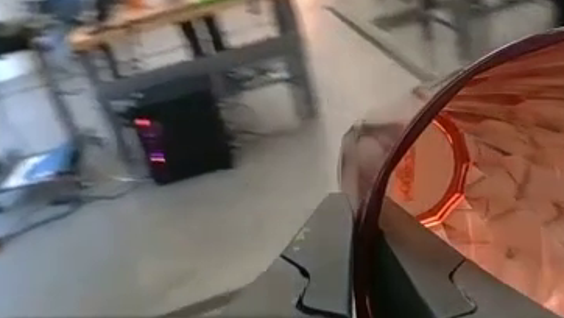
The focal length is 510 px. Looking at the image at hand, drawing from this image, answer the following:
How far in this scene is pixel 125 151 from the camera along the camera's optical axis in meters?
2.948

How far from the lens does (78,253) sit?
2488 millimetres

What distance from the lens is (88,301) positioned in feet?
7.125

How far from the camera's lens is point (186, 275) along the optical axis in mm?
2158

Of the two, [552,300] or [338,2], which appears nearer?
[552,300]

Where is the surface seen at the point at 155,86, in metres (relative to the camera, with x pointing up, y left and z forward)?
(0.402, 0.692, 2.812)

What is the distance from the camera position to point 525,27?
333.5cm

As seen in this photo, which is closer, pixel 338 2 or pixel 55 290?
pixel 55 290

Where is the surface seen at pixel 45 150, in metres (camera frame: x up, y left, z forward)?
(0.060, 1.498, 3.326)

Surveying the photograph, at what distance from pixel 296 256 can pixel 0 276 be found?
109.79 inches

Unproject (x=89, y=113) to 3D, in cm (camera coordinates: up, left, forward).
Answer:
(32.4, 132.7, 358.6)

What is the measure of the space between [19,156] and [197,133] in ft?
4.455

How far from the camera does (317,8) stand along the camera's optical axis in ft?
16.108

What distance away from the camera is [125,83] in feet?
9.090

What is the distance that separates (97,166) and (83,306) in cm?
123.3

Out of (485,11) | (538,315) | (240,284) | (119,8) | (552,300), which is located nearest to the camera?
(538,315)

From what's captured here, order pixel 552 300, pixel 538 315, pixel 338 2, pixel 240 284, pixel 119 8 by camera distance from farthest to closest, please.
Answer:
pixel 338 2 → pixel 119 8 → pixel 240 284 → pixel 552 300 → pixel 538 315

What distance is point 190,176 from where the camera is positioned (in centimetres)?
286.9

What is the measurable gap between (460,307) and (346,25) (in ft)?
14.806

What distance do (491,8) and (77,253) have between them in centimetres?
320.8

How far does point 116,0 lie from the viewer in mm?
2706

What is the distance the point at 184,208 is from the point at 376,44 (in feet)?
6.920

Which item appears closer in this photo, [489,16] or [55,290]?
[55,290]
